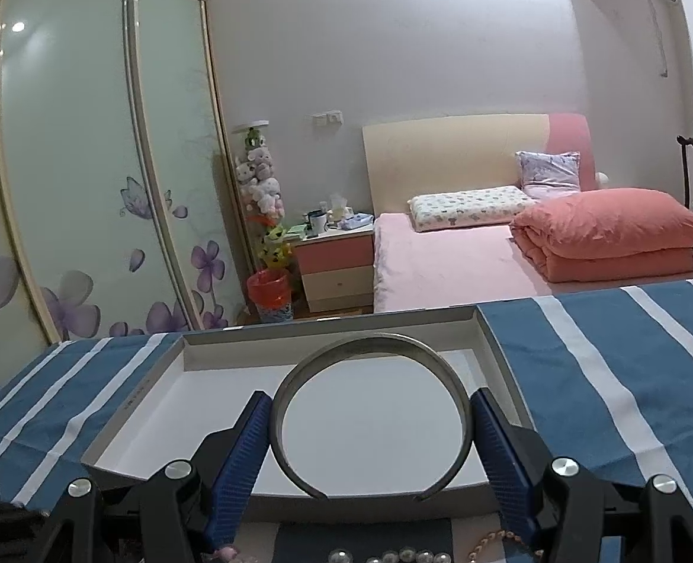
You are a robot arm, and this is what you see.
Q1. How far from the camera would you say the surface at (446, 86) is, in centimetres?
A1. 194.3 cm.

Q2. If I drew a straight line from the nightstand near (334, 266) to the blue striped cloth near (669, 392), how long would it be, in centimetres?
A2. 190.5 cm.

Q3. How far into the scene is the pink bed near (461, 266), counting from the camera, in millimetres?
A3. 1320 mm.

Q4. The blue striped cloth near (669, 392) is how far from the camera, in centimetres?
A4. 19.9 cm.

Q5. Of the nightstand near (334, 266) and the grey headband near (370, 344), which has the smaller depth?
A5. The grey headband.

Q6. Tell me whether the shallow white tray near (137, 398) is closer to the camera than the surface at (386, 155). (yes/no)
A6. Yes.

